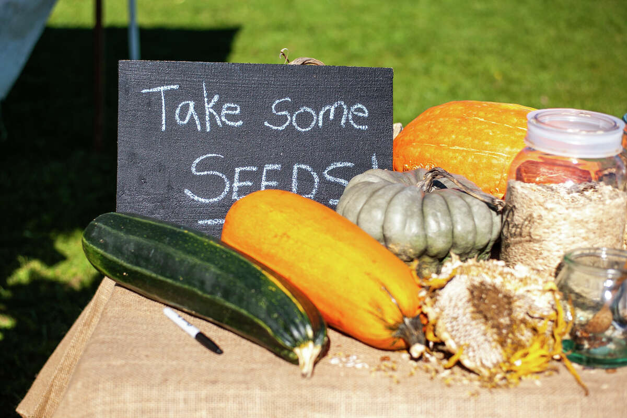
Size comparison between the dark green zucchini located at (x=207, y=282) and the black marker pen located at (x=192, y=330), please. Which is bigger?
1) the black marker pen
2) the dark green zucchini
2
Does the dark green zucchini located at (x=207, y=282) surpass 0.3 metres in width?
1) Yes
2) No
2
Determine the distance from the grey-green pumpkin located at (x=424, y=215) to the black marker pen located at (x=192, y=330).
1) 0.21 metres
2) 0.45 metres
2
i wonder if the orange striped squash located at (x=331, y=264) is wider than 0.2 metres
1) No
2) Yes
1
Which object is longer along its longest side, the orange striped squash located at (x=331, y=264) or the grey-green pumpkin located at (x=424, y=215)?
1) the grey-green pumpkin
2) the orange striped squash
2
